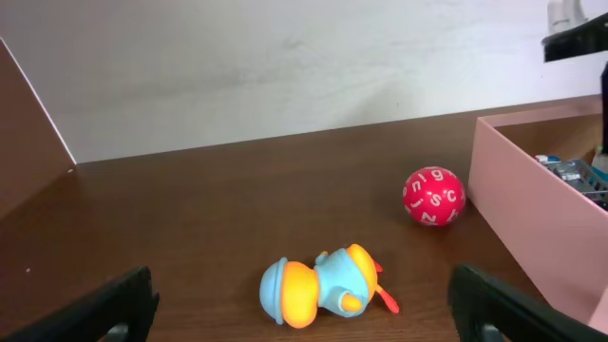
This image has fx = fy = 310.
**If this shot were displayed mirrored, like a selfie preview, is the duck toy at (323, 286) on the right or left of the ball at (434, 196)?
A) right
B) left**
A) right

**If the box drawn around the ball at (434, 196) is expanded until it covers the duck toy at (323, 286) too, which vertical edge of the box stays where it was, the right or left one?
A) left
B) right**
B) right

